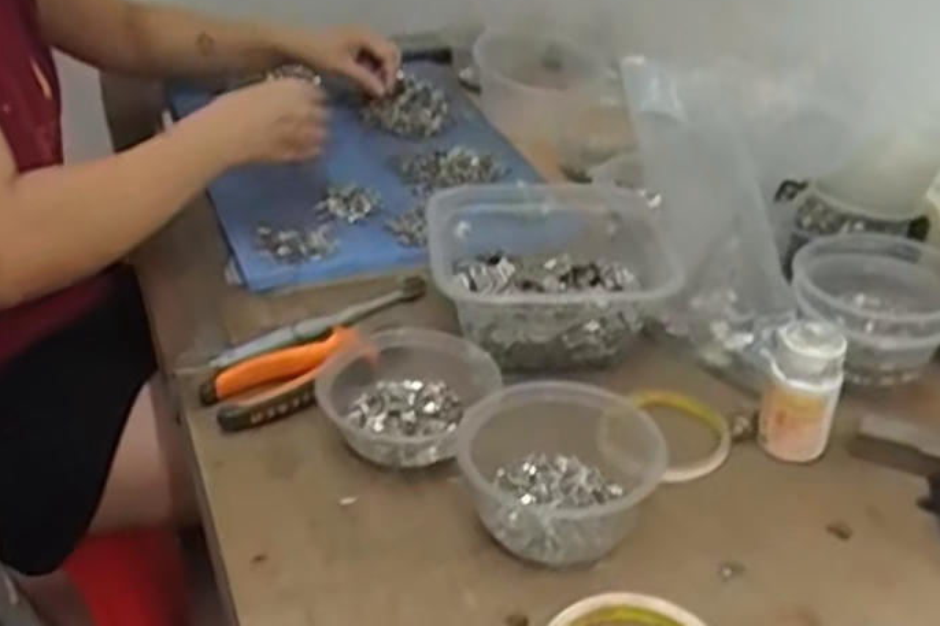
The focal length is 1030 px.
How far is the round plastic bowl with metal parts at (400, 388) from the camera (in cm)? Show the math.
Edges: (315, 385), (503, 385)
Real size ≈ 12.2 cm
Apparent size = 503 - 315 = 188 px
Distance from the camera = focal length · real size / apparent size = 1030 · 12.2 / 188 = 66.8 cm
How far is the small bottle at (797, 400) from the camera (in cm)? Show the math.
Edges: (816, 320), (787, 461)
Real size ≈ 9.1 cm
Apparent size = √((816 - 787)² + (461 - 320)²) = 144 px
Distance from the camera = focal length · real size / apparent size = 1030 · 9.1 / 144 = 65.1 cm
